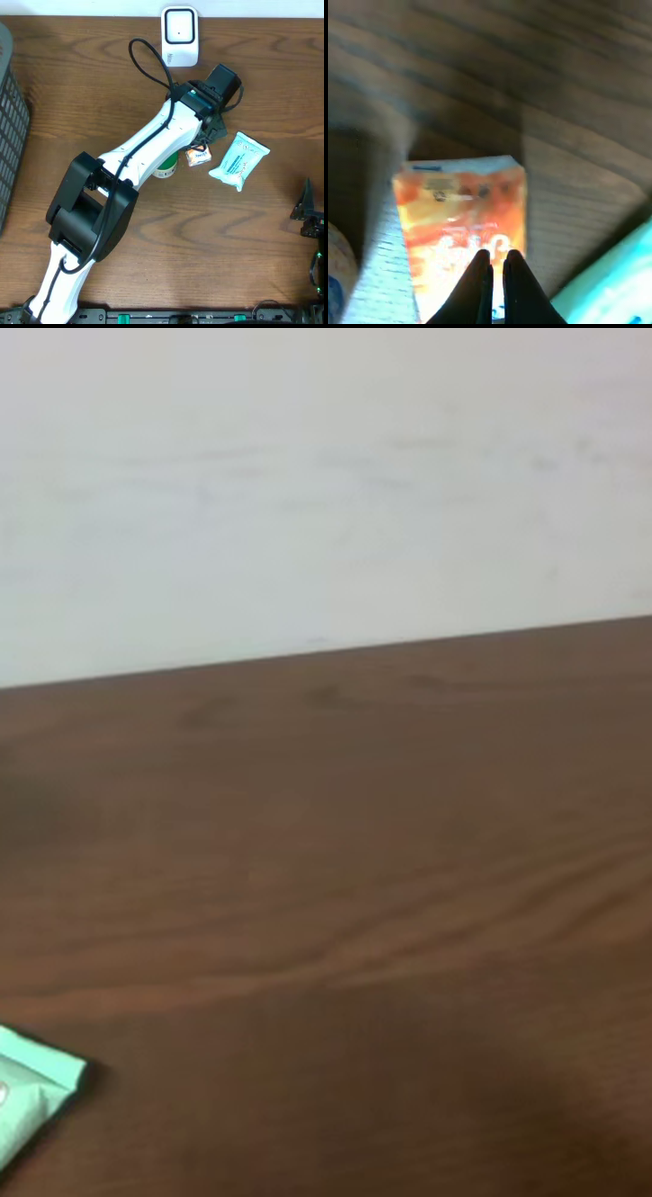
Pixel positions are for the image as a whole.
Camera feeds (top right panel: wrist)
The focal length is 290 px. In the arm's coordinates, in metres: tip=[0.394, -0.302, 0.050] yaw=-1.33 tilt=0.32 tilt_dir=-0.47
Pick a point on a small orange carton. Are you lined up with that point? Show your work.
Small orange carton: at (462, 211)
Going straight down, the gripper lands at: (482, 236)
Error right in the image ≈ -0.008 m
Error up in the image ≈ 0.010 m
Image right, in the arm's axes = (cos(yaw), sin(yaw)) = (cos(-1.33), sin(-1.33)) = (0.238, -0.971)
Image up, in the arm's axes = (-sin(yaw), cos(yaw)) = (0.971, 0.238)
Move = error right × image right + error up × image up = -0.008 × (0.238, -0.971) + 0.010 × (0.971, 0.238) = (0.008, 0.010) m
Target = tip + move = (0.394, -0.302) + (0.008, 0.010) = (0.402, -0.292) m
Length of the move = √(0.008² + 0.010²) = 0.013 m
Lined up (within 0.02 m)? 0.013 < 0.02, so yes
